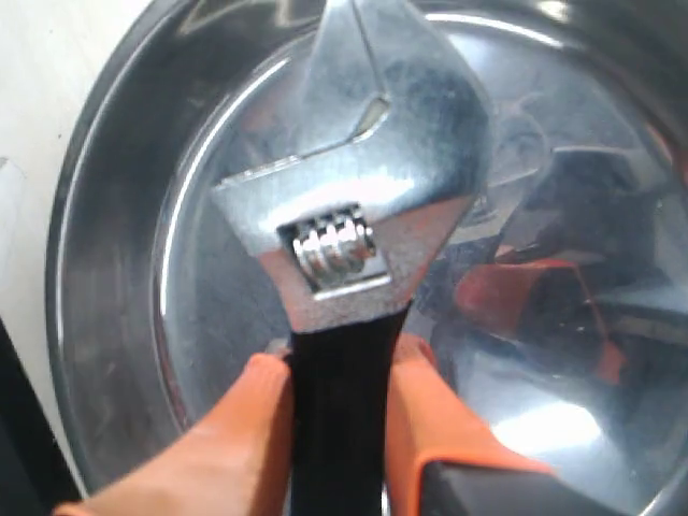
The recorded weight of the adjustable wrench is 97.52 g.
**the depth at the adjustable wrench at pixel x=355, y=194? Answer in a sentence.**
Relative to the camera, the adjustable wrench at pixel x=355, y=194 sits at a depth of 0.094 m.

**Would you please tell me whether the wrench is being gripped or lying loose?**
It is being gripped

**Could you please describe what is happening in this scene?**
A gripper with orange fingertips is holding an adjustable wrench by its black handle. Behind the wrench is a shiny, round metal bowl resting on a pale surface. Blurry reflections can be seen on the inside of the bowl.

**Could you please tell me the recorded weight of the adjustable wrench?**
The recorded weight of the adjustable wrench is 97.52 g.

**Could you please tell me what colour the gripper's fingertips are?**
Orange

**is the camera less than 0.1 m away from the steel bowl at pixel x=109, y=270
True or false?**
false

**how far away is point x=58, y=76 from the adjustable wrench at pixel x=355, y=194
Answer in a sentence.**
Between the adjustable wrench at pixel x=355, y=194 and point x=58, y=76, the distance is 0.213 m.

